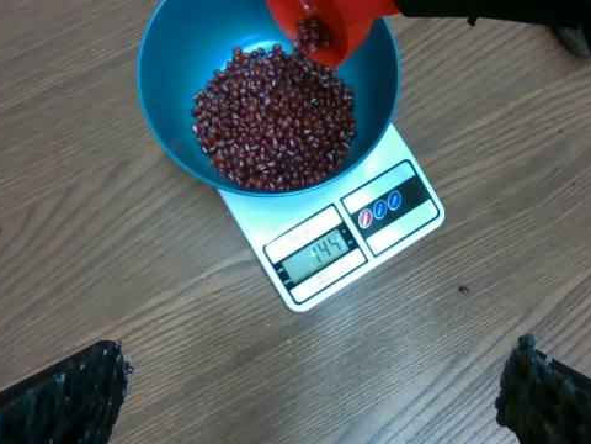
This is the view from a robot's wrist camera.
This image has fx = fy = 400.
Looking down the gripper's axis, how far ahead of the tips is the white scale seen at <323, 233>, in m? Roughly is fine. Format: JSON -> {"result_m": 0.21}
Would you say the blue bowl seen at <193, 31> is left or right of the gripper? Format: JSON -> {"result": "left"}
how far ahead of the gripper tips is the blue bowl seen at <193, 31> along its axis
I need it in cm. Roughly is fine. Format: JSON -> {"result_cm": 25}
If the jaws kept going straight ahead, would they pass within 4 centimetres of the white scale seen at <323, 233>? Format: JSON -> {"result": false}
